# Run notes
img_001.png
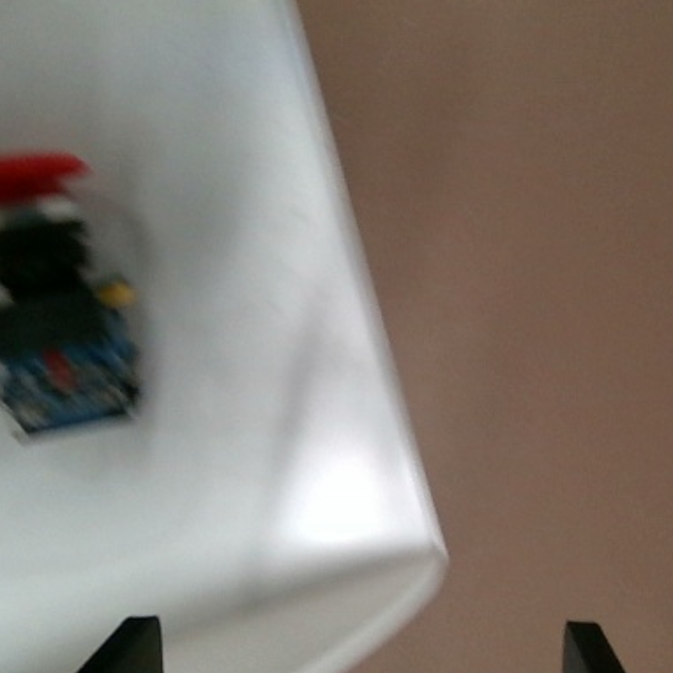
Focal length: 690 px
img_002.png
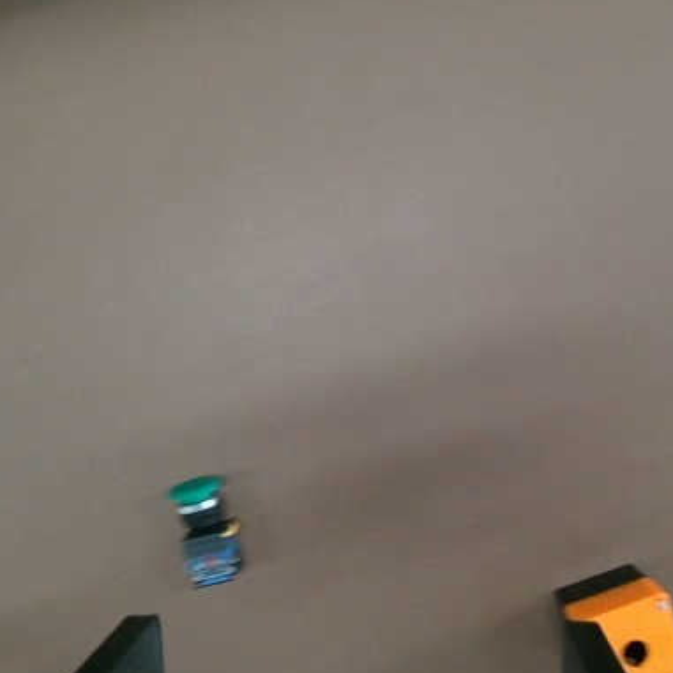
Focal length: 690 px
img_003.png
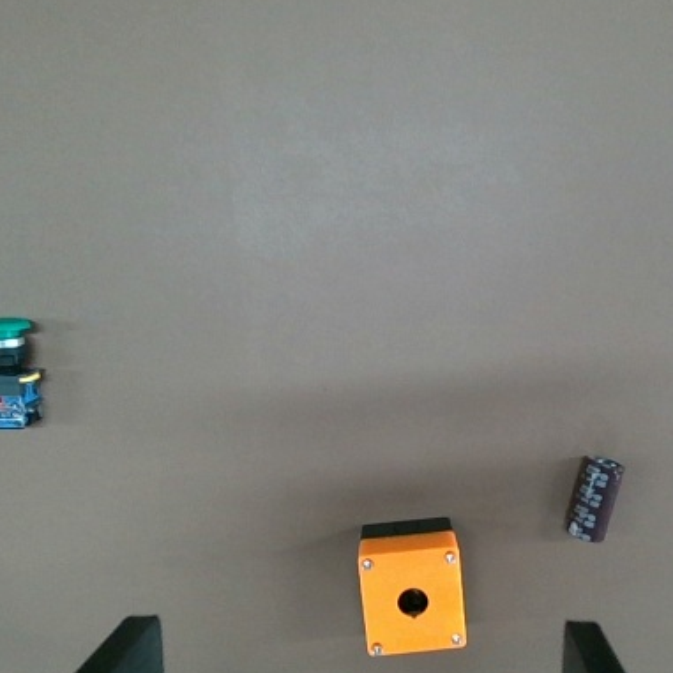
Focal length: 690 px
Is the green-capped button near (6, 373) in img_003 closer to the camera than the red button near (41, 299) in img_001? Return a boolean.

False

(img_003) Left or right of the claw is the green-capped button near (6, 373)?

left

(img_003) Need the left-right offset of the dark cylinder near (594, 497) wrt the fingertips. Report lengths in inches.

6.0 right

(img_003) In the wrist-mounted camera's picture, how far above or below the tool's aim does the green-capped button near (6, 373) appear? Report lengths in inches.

1.3 up

